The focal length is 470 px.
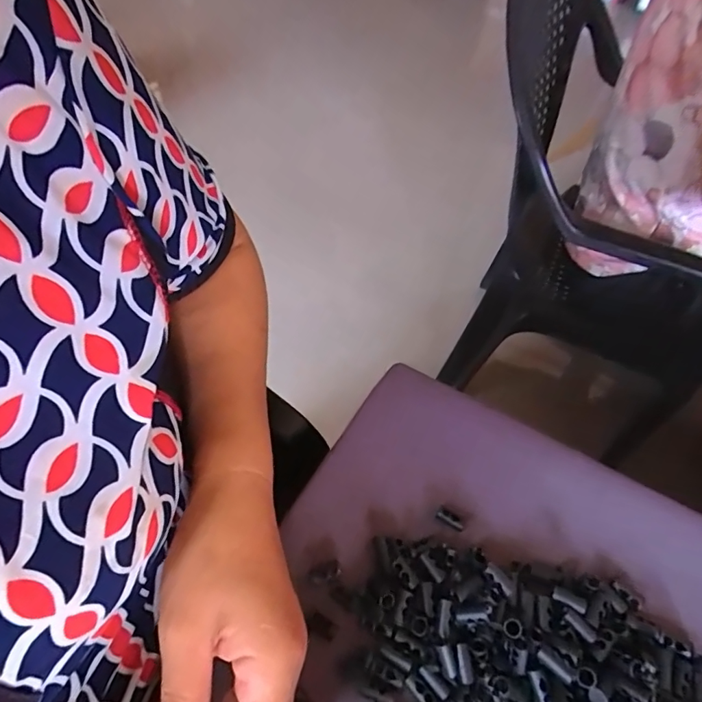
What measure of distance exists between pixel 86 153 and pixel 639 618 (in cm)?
36.3

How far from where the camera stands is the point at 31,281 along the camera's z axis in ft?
0.536

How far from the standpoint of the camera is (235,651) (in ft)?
0.654

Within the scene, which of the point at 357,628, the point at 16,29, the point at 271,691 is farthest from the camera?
the point at 357,628

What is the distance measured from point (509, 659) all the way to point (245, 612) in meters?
0.148

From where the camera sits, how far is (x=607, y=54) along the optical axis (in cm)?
73.9

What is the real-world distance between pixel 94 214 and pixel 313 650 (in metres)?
0.248

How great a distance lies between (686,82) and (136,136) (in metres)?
0.540

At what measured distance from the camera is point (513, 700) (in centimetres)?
24.4

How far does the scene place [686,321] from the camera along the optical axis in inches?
24.34

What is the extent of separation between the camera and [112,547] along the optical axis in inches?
7.23

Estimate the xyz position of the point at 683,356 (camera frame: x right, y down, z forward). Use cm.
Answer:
(46.2, 0.7, 65.3)

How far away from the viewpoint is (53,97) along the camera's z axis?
0.169 metres

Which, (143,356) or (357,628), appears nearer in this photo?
(143,356)

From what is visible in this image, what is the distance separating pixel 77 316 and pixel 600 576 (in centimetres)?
31.2

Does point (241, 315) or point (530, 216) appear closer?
point (241, 315)

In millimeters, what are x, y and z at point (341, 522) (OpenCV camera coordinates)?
(-6, 111, 304)

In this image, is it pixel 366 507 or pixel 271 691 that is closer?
pixel 271 691

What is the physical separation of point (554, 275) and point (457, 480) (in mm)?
497

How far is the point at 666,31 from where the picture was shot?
511 millimetres

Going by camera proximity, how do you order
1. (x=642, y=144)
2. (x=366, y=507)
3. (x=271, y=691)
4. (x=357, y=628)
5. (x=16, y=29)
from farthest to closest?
1. (x=642, y=144)
2. (x=366, y=507)
3. (x=357, y=628)
4. (x=271, y=691)
5. (x=16, y=29)

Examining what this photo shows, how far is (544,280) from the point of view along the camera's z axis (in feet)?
2.366

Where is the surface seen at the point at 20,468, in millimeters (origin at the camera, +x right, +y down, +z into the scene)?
(-120, 43, 171)
